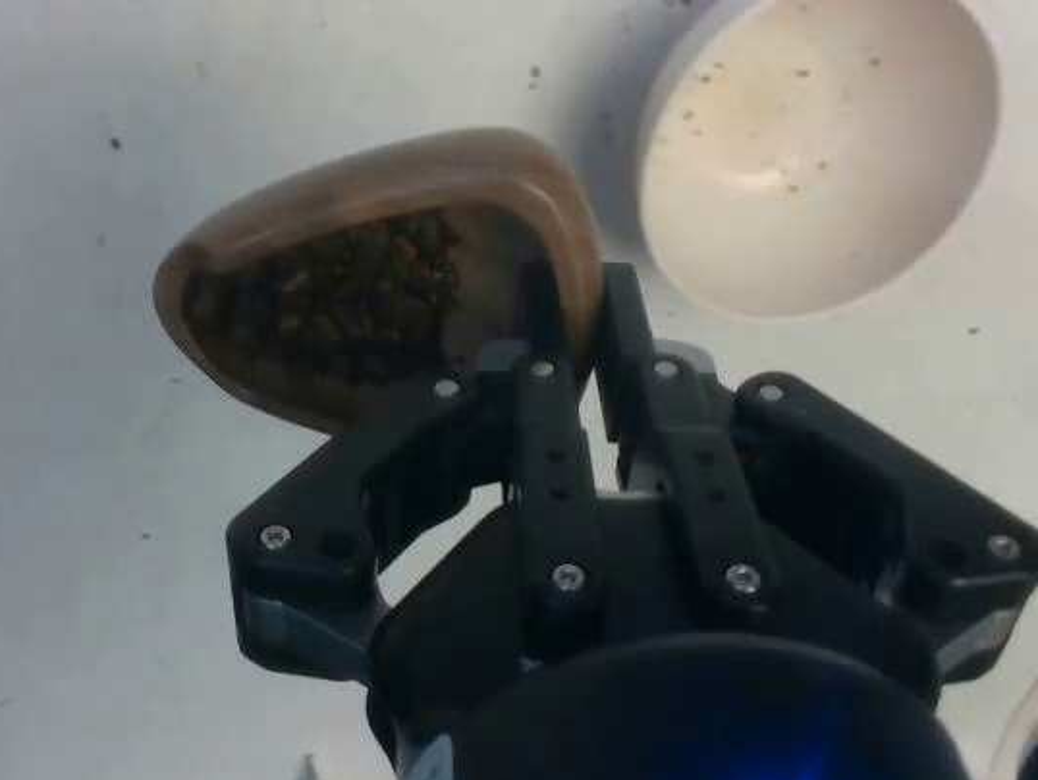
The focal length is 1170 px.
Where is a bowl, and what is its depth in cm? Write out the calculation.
Position in the image: (817, 134)
Edges: (637, 158), (986, 158)
Size in the image = 986 - 637 = 349 px
Actual size ~ 11.6 cm
Distance = focal length * actual size / size in the image = 1170 * 11.6 / 349 = 38.9 cm
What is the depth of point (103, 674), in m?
0.551
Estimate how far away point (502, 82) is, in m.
0.397
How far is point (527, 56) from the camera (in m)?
0.393
